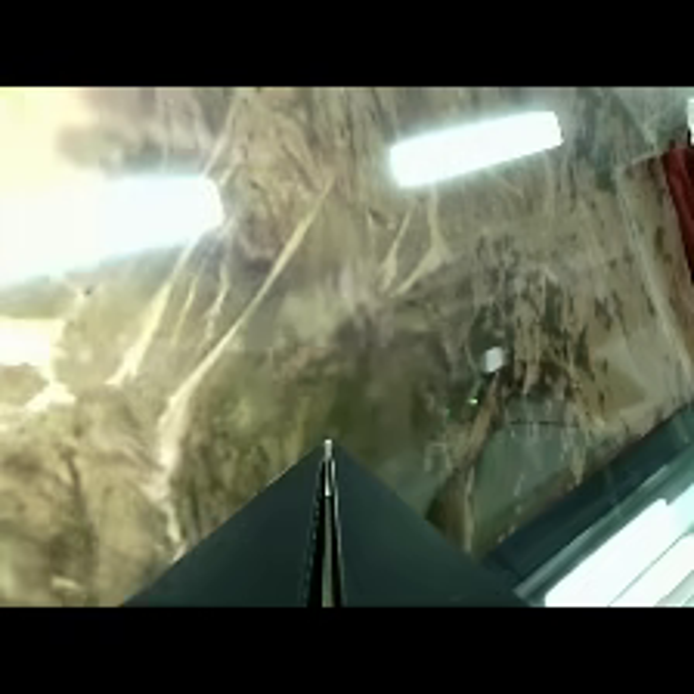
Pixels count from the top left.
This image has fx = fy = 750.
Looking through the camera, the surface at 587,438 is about 28.7 in away.
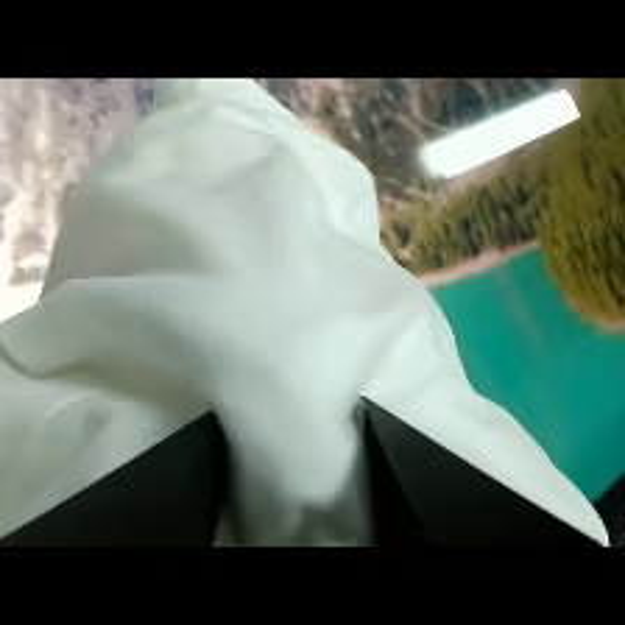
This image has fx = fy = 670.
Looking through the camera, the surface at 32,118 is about 19.1 in away.
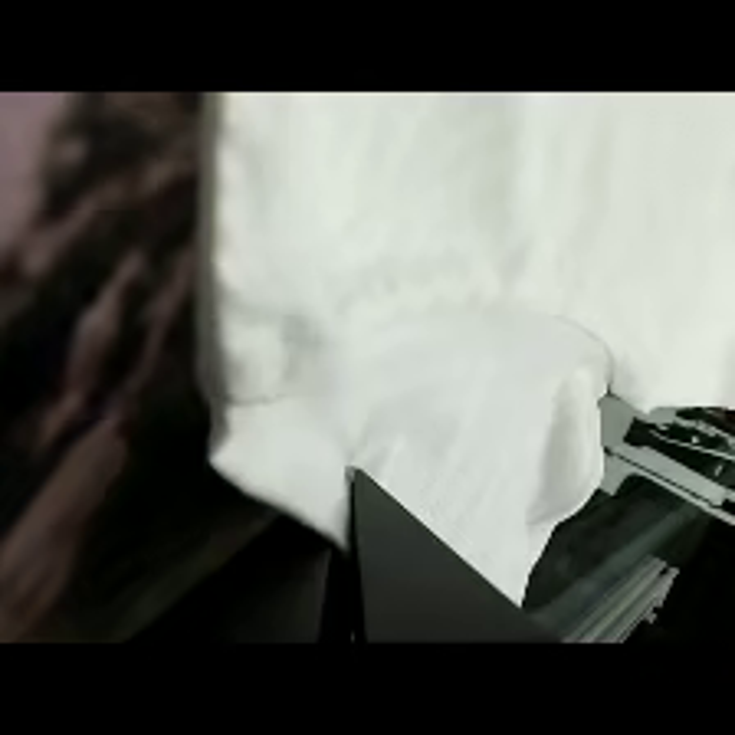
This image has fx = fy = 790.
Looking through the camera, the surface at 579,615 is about 22.2 in away.
